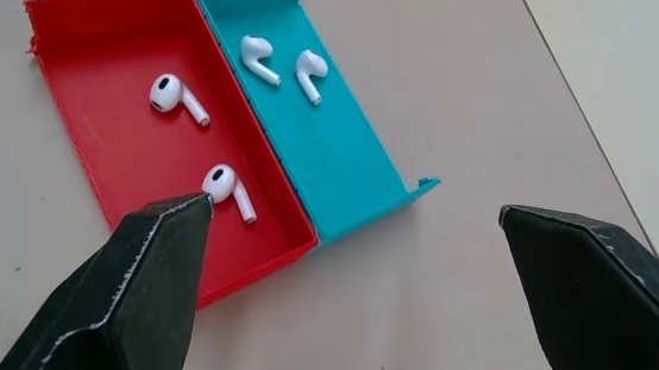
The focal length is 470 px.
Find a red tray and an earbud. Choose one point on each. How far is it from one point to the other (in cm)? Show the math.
Red tray: at (101, 42), depth ≈ 22.9 cm
Earbud: at (220, 183), depth ≈ 21.3 cm
Difference across the image ≈ 9.3 cm
Depth difference = 22.9 - 21.3 = 1.6 cm
Distance = √(difference across the image² + depth difference²) = √(9.3² + 1.6²) = 9.4 cm
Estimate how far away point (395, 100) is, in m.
0.283
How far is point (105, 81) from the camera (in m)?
0.225
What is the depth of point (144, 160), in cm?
21.7
